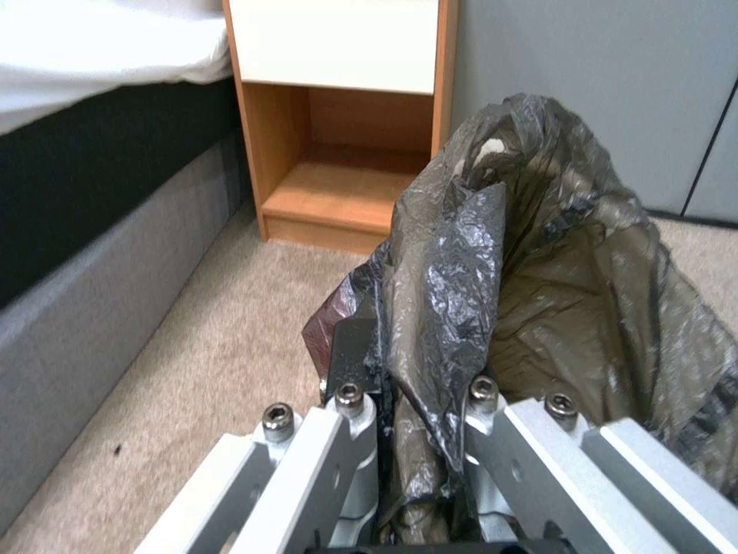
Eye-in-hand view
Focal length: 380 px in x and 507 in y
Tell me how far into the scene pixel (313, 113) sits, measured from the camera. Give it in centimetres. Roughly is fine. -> 102 centimetres.
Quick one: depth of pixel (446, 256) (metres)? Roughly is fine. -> 0.13 metres.
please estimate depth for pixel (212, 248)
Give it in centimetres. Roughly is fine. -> 85 centimetres.
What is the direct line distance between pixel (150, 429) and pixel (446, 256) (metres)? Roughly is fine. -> 0.59 metres.
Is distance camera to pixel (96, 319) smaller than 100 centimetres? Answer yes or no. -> Yes.
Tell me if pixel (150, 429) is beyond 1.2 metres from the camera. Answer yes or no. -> No.
